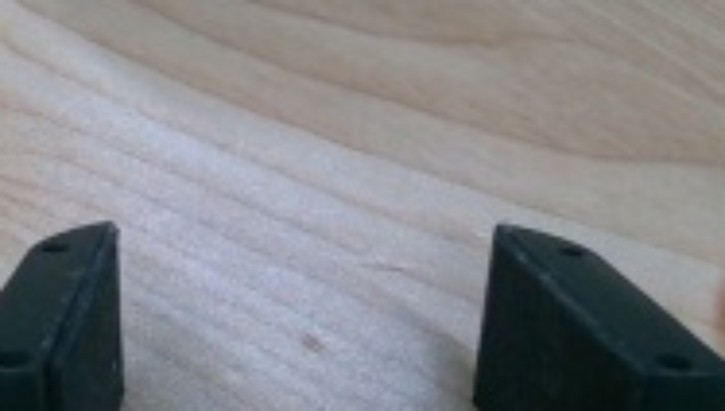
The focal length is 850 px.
**Less than 7.2 cm between the lens and the spot at pixel [440, 401]?
A. No B. Yes**
A

**I'm trying to figure out if the spot at pixel [261, 79] or the spot at pixel [238, 312] is closer to the camera. Which?
A. the spot at pixel [261, 79] B. the spot at pixel [238, 312]**
B

**what depth is the spot at pixel [164, 374] at
A. 10.6 cm B. 58.3 cm C. 18.7 cm D. 33.0 cm**
A

**Are the camera and the spot at pixel [98, 157] more than 19 cm apart?
A. Yes B. No**
B

**Camera-to-spot at pixel [362, 149] range?
A. 3.9 cm B. 5.8 cm C. 8.7 cm D. 13.0 cm**
D

**In three-dimensional space, how far apart are the spot at pixel [98, 157] and the spot at pixel [164, 374]?
A. 15.0 cm B. 3.7 cm C. 30.4 cm D. 7.4 cm**
B

**What is the Euclidean distance between the spot at pixel [440, 401] and the spot at pixel [362, 149]?
A. 4.1 cm B. 2.2 cm**
A

**the spot at pixel [486, 48] further than 8 cm from cam
A. Yes B. No**
A

